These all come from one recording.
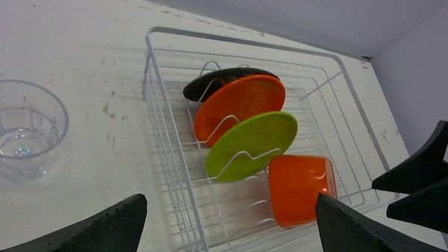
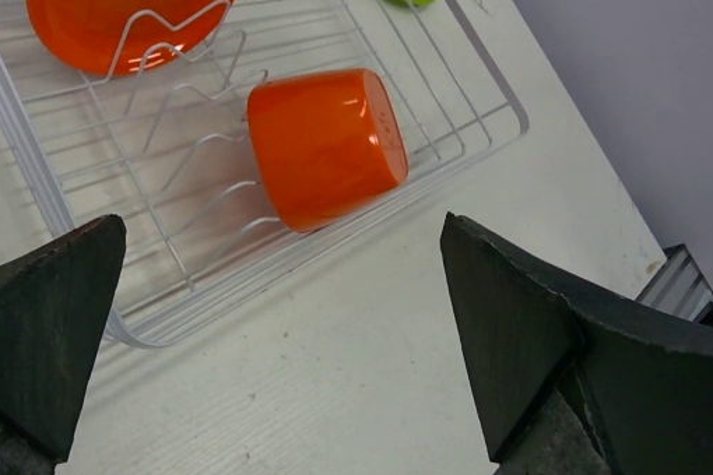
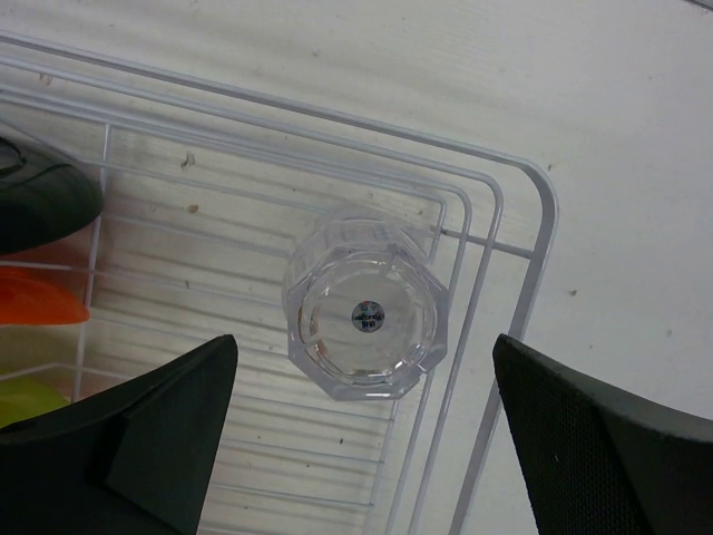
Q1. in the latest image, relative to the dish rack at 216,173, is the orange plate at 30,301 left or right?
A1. left

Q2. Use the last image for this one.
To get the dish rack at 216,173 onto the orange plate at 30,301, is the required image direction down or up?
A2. down

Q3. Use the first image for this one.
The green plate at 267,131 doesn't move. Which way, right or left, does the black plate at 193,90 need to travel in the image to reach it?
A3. right

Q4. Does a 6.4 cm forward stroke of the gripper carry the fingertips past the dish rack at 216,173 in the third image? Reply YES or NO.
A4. NO

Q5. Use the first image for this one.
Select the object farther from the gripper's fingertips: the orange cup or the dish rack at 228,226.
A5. the dish rack

